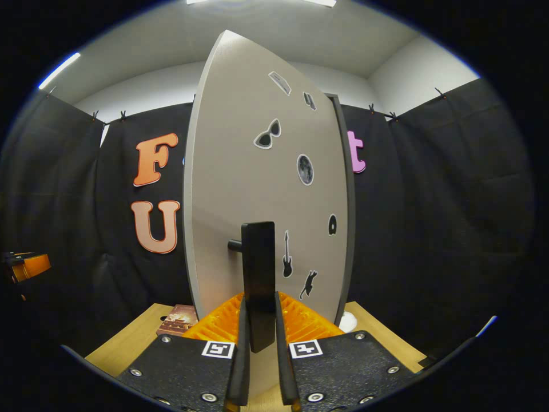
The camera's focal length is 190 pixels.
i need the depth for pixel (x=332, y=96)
About 43.9 centimetres.
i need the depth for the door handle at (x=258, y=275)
About 12.1 centimetres.
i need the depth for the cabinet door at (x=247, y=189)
About 16.8 centimetres.
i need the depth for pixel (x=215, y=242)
About 13.6 centimetres.
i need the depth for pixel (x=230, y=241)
About 14.6 centimetres.
